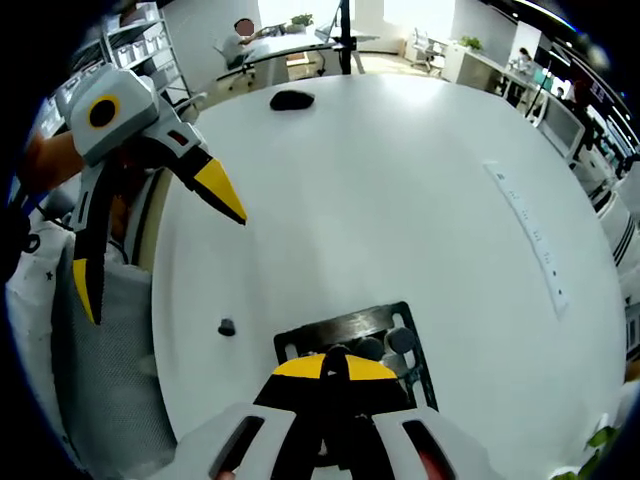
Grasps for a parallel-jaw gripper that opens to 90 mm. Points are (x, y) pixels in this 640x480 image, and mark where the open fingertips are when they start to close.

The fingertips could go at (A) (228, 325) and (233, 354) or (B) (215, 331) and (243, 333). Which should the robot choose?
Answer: B

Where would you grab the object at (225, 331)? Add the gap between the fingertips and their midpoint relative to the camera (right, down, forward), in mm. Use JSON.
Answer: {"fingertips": [[227, 313], [231, 342]], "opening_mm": 31, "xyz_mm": [-107, 76, 198]}

